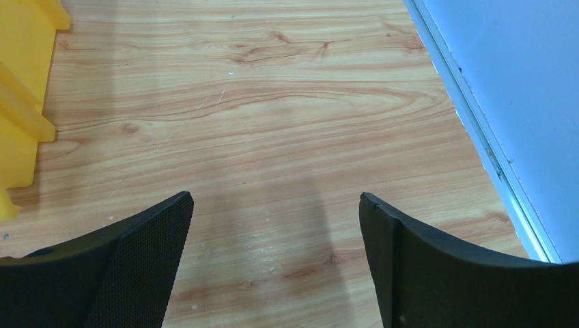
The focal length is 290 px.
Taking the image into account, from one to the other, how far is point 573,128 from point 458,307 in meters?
0.283

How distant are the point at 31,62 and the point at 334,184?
0.207 metres

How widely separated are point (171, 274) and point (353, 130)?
0.161m

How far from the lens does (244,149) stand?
0.671 ft

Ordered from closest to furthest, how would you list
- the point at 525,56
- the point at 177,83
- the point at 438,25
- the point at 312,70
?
the point at 177,83 → the point at 312,70 → the point at 525,56 → the point at 438,25

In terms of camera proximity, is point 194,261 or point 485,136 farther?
point 485,136

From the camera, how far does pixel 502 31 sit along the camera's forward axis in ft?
0.948

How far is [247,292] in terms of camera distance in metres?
0.171

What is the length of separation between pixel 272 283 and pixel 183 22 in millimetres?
209

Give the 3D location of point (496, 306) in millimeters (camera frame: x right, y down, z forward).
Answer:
(40, 27, 55)

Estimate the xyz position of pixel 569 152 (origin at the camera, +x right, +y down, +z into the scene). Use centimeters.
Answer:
(24.7, -0.8, 25.5)

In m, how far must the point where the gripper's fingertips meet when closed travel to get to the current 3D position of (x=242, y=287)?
0.061

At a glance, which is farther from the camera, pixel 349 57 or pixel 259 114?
pixel 349 57

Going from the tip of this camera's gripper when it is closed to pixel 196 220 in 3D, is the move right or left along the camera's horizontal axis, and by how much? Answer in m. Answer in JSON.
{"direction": "left", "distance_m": 0.050}

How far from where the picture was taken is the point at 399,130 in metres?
0.236

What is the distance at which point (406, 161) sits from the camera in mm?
226

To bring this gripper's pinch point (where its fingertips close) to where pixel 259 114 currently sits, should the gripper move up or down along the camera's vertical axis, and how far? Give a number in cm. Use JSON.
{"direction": "up", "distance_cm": 5.5}

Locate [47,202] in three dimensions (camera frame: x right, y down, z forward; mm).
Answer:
(-139, 23, 169)

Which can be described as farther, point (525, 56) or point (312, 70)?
point (525, 56)

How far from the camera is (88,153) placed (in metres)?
0.184

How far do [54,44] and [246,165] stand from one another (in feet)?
0.537

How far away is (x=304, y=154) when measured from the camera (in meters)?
0.212

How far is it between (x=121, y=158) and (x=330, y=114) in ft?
0.490

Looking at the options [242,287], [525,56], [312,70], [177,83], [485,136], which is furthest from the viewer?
[485,136]

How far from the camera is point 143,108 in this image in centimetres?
20.2

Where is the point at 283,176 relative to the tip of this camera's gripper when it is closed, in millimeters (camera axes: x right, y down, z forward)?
(4, -10, 53)

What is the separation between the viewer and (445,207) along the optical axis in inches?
8.53
